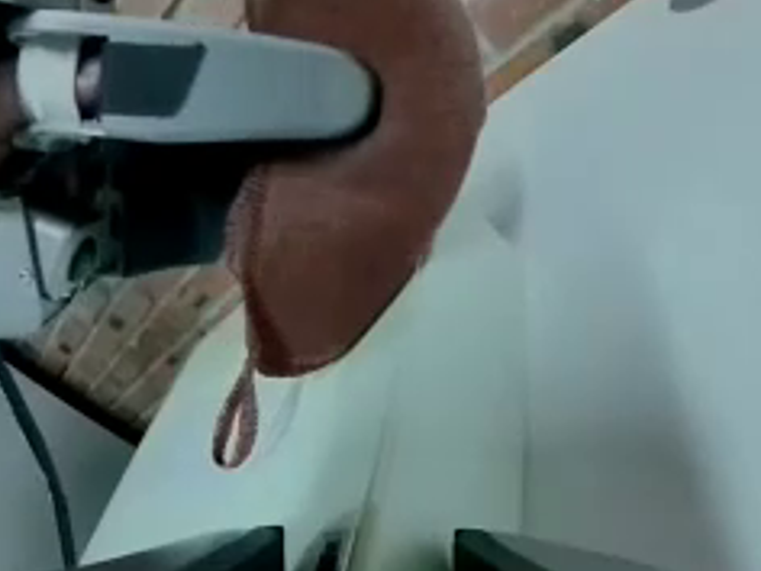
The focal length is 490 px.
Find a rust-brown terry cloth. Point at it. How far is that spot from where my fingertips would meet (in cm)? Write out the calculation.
Where the fingertips would meet: at (345, 527), depth: about 10.7 cm
Rust-brown terry cloth: at (333, 230), depth: about 15.1 cm
Forward = object depth - fingertip depth = 15.1 - 10.7 = 4.4 cm
Right of the fingertips: about -0.6 cm
Down from the fingertips: about -7.4 cm
Straight-line distance = sqrt(forward^2 + right^2 + down^2) = sqrt(4.4^2 + (-0.6)^2 + (-7.4)^2) = 8.6 cm
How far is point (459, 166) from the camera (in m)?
0.154
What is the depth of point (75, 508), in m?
0.759
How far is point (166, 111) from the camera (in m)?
0.121
